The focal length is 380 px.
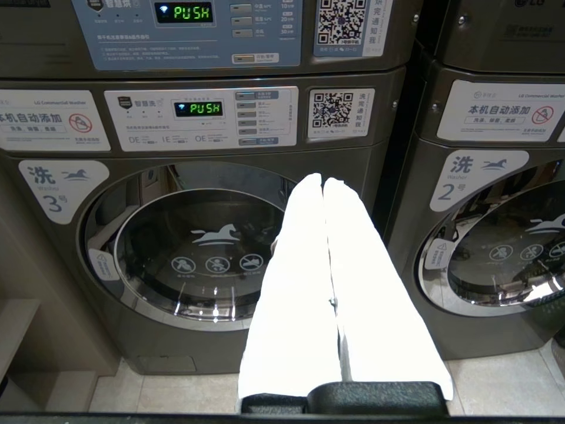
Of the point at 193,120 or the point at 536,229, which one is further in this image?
the point at 536,229

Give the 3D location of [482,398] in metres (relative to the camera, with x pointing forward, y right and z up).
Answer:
(1.191, 0.626, -0.583)

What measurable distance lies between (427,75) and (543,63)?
16.0cm

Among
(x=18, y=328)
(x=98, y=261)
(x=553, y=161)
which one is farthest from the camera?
(x=18, y=328)

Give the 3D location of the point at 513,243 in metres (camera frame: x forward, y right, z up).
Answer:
(0.878, 0.529, -0.072)

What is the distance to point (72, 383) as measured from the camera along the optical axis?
117.3cm

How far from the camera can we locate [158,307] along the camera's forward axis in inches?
36.85

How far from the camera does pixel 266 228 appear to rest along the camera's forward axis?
797 mm

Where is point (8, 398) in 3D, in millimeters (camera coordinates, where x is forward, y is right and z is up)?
(882, -622, -425)

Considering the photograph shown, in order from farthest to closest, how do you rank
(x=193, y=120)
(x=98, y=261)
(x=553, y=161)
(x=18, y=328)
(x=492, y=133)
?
(x=18, y=328), (x=98, y=261), (x=553, y=161), (x=492, y=133), (x=193, y=120)

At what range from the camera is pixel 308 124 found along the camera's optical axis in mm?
620

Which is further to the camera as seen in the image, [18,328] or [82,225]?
[18,328]

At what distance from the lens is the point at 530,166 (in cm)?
70.0

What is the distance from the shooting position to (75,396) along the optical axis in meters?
1.15

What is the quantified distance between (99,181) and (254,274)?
1.277 feet

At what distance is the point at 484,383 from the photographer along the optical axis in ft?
4.00

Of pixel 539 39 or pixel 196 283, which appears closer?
pixel 539 39

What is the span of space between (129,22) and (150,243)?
0.45 metres

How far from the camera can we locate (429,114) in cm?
64.7

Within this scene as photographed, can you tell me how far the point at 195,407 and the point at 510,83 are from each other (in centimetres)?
114.8

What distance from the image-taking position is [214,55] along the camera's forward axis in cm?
52.6

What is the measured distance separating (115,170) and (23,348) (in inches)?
30.68

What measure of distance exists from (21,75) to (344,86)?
0.45 meters
